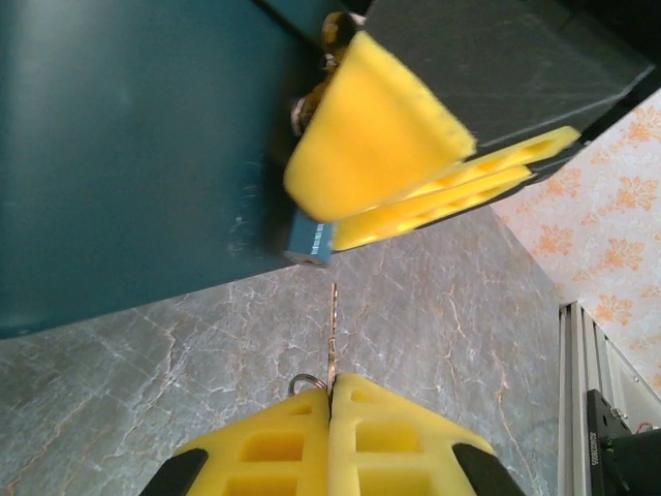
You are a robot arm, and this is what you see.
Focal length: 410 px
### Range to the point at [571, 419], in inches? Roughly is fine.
16 inches.

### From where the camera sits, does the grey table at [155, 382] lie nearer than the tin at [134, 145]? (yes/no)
No.

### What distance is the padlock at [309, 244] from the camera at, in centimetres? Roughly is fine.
9 centimetres.

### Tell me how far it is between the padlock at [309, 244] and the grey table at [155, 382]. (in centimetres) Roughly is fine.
12 centimetres.

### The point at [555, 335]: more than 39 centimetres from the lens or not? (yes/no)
Yes.

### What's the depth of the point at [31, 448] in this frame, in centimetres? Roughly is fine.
14 centimetres.

